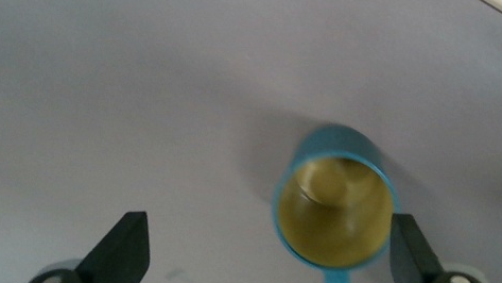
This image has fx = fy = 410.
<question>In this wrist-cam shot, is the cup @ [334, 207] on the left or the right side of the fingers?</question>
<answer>right</answer>
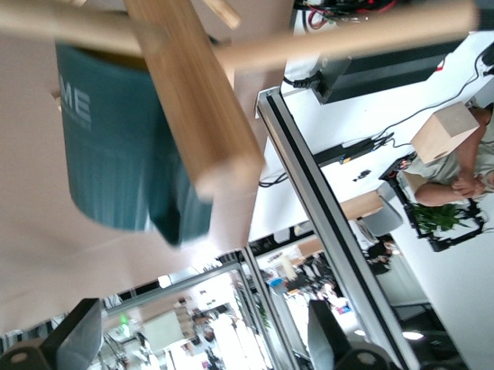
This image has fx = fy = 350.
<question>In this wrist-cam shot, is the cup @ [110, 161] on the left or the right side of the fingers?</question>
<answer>left</answer>
